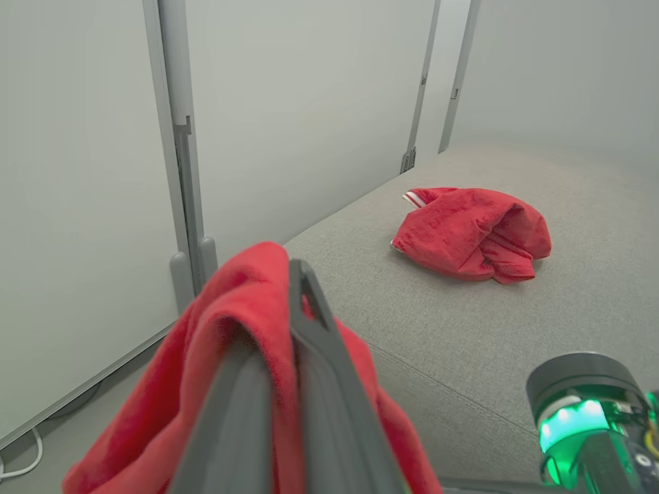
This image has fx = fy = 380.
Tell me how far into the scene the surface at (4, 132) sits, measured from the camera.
Roughly 428 millimetres.
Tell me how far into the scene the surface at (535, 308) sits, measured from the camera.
Roughly 468 millimetres.
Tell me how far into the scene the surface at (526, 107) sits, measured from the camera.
Roughly 1278 millimetres.
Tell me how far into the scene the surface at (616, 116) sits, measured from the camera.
Roughly 1148 millimetres.
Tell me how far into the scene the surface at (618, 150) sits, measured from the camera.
Roughly 1177 millimetres.
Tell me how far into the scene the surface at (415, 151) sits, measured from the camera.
Roughly 1592 millimetres.
